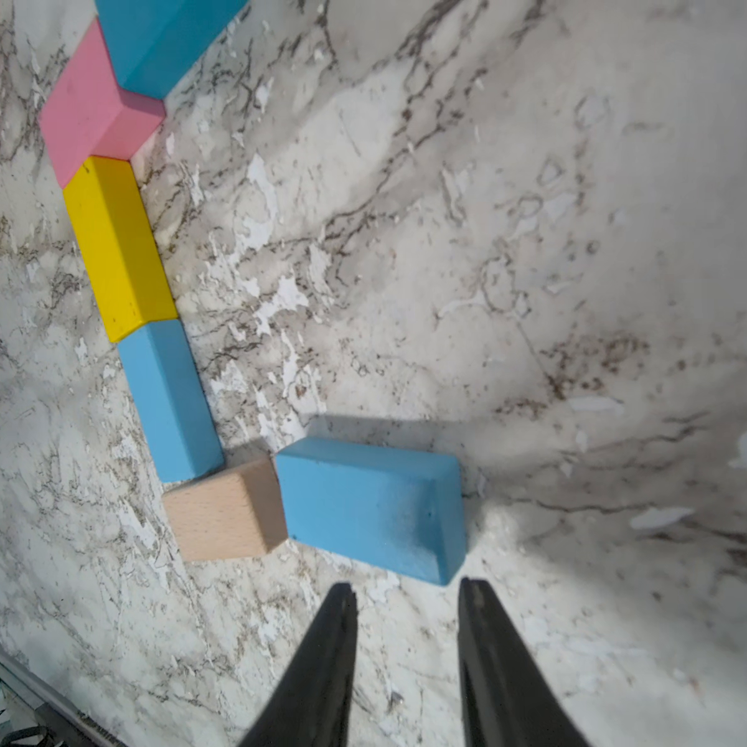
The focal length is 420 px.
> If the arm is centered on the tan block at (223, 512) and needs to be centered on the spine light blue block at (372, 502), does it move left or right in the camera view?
right
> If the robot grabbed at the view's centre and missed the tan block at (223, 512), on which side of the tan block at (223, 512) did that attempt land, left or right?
right
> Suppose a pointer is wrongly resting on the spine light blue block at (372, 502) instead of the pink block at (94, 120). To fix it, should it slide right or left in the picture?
left
